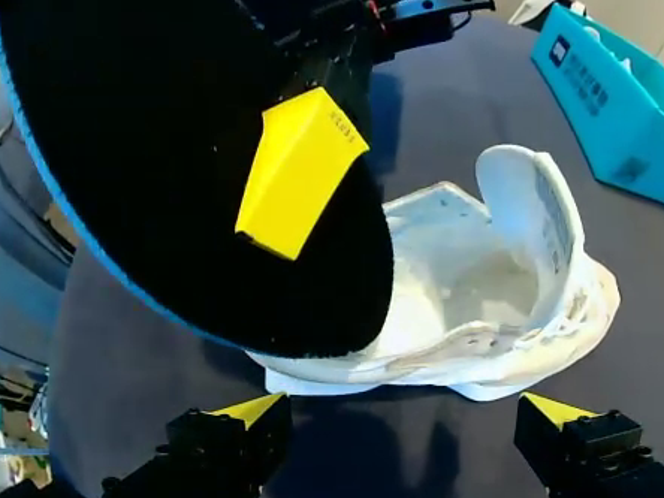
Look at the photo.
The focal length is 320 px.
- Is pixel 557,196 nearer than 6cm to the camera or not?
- No
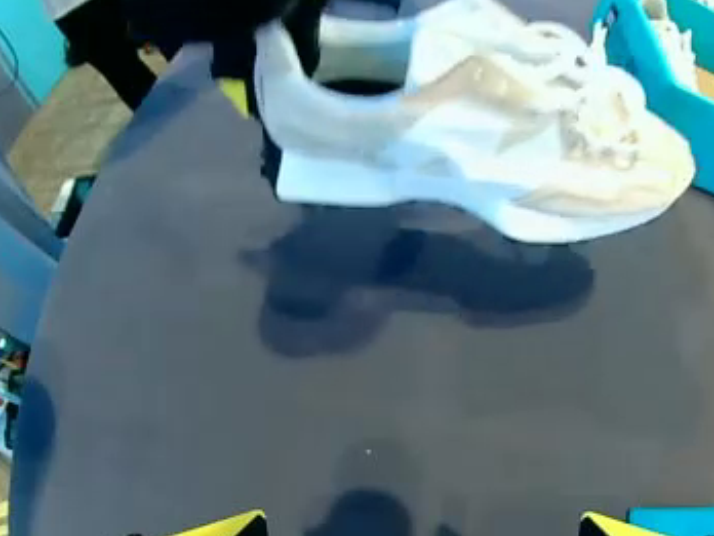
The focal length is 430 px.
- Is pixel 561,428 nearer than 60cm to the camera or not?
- Yes
